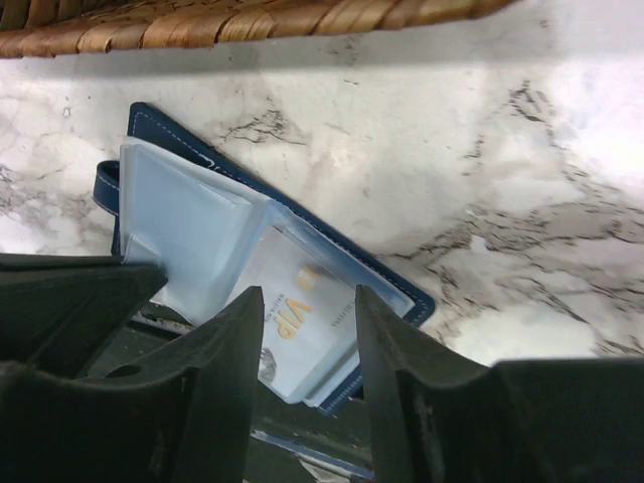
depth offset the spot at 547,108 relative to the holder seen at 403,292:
-4.8cm
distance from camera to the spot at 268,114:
15.5cm
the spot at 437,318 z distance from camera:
16.7cm
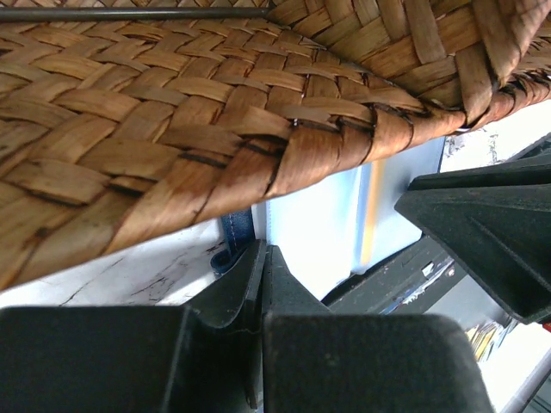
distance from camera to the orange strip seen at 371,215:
20.0cm
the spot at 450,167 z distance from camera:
24.6cm
